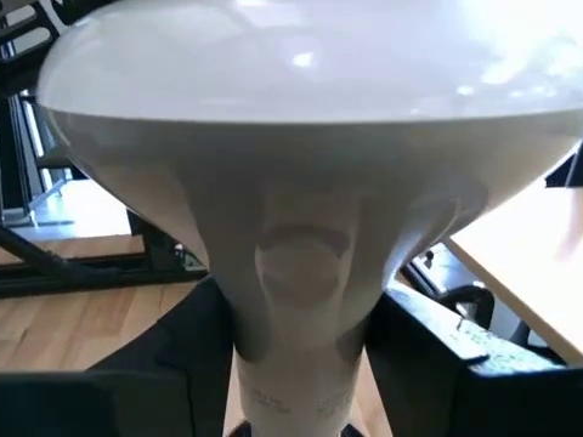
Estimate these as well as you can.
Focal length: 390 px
<question>Depth of the surface at (50,230) from the viewer?
1: 13 inches
2: 25 inches
3: 49 inches
4: 94 inches</question>
<answer>4</answer>
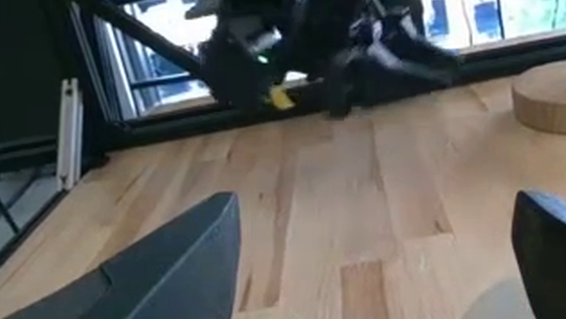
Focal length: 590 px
<question>Depth of the surface at (94,262) from the viewer?
1: 9 inches
2: 21 inches
3: 14 inches</question>
<answer>2</answer>
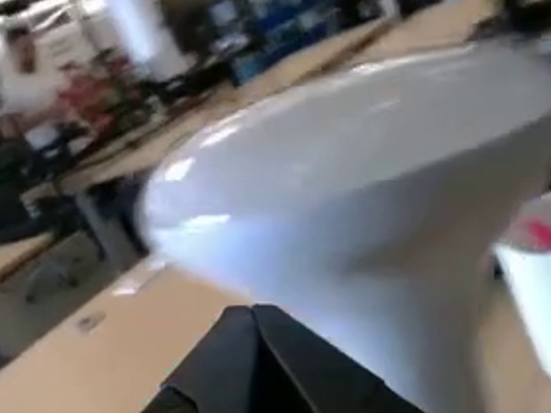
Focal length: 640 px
<question>Depth of the surface at (228,10) from the viewer?
1: 198 inches
2: 377 inches</question>
<answer>1</answer>
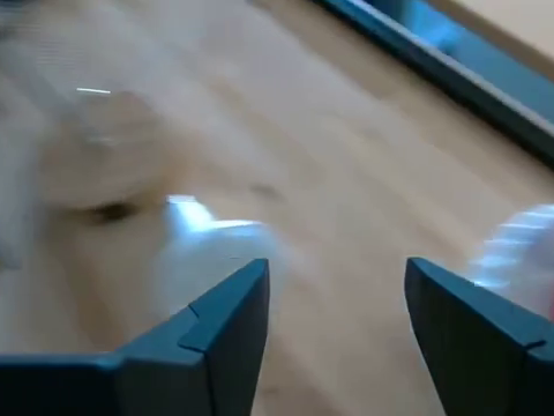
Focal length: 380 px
<question>Depth of the surface at (529,32) from the viewer?
1: 16 inches
2: 10 inches</question>
<answer>1</answer>
